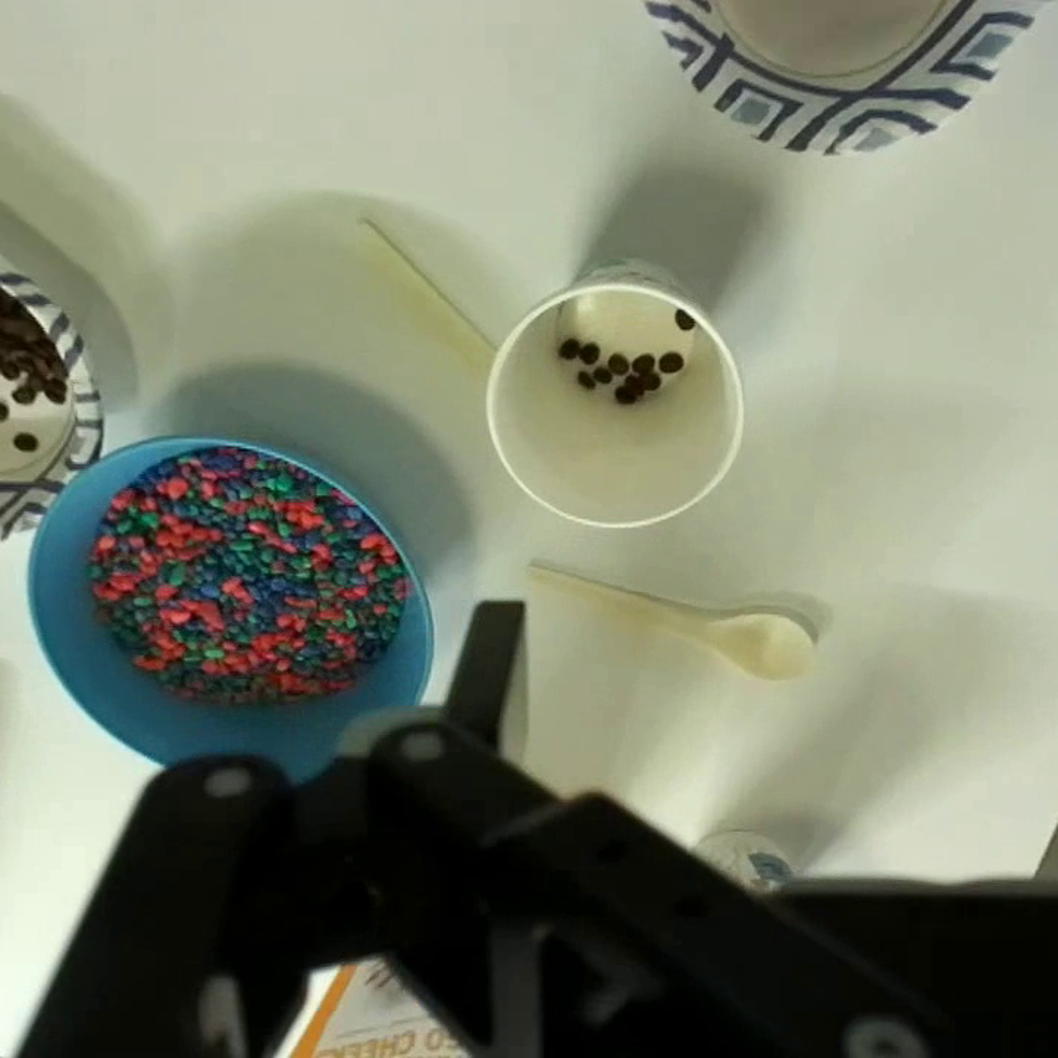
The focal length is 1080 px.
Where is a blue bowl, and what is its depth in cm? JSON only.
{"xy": [174, 729], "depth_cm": 50.9}
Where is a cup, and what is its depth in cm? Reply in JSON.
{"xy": [619, 450], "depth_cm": 43.0}
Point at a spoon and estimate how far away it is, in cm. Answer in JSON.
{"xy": [761, 637], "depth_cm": 53.2}
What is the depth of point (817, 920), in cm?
9.0
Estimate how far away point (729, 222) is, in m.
0.447
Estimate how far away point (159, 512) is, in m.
0.475
